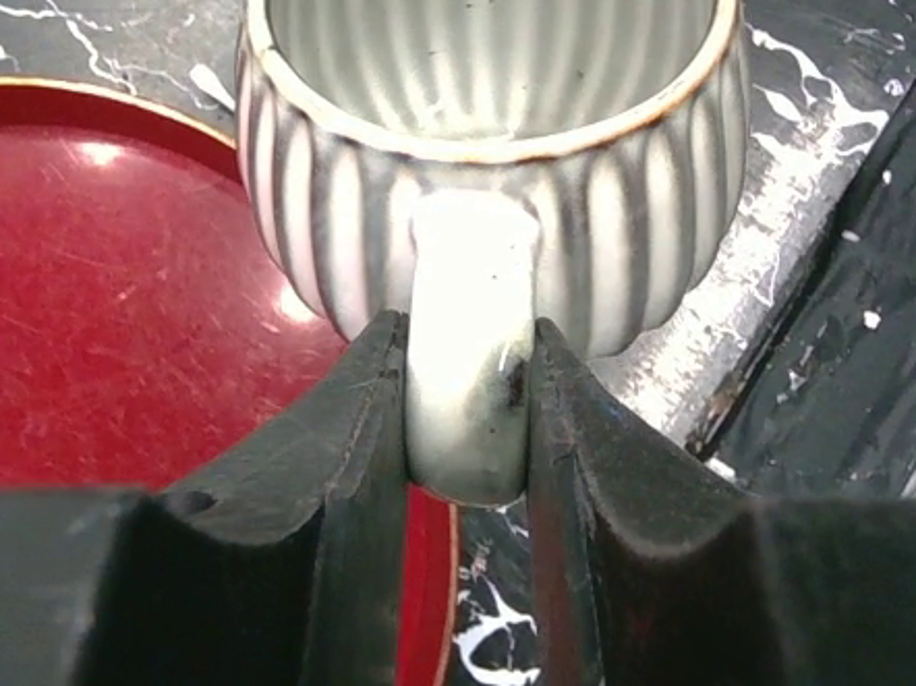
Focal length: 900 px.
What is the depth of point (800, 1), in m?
0.333
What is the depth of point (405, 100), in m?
0.195
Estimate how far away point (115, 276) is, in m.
0.308
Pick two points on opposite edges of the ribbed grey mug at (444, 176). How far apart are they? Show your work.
Actual size ≈ 8.7 cm
Opposite edges: (246, 182), (743, 167)
Size in pixels = √((743 - 246)² + (182 - 167)²) = 497 px
